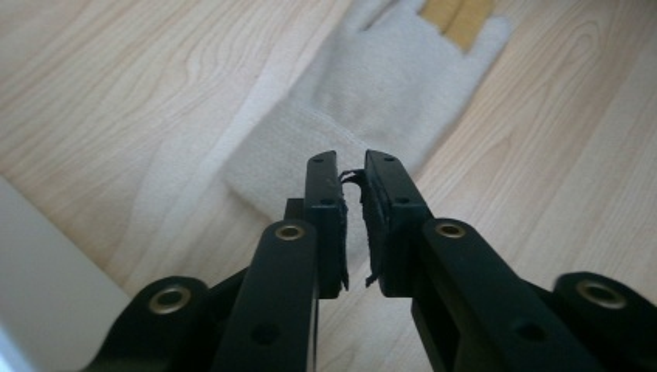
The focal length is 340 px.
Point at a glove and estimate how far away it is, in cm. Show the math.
Location: (380, 95)
Edge pixels: (314, 60), (427, 151)
Apparent size = sqrt((427 - 314)^2 + (151 - 60)^2) = 145 px
Physical size ≈ 8.2 cm
Depth = focal length * physical size / apparent size = 340 * 8.2 / 145 = 19.2 cm
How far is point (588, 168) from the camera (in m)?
0.20
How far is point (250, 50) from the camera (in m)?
0.19
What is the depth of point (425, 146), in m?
0.18
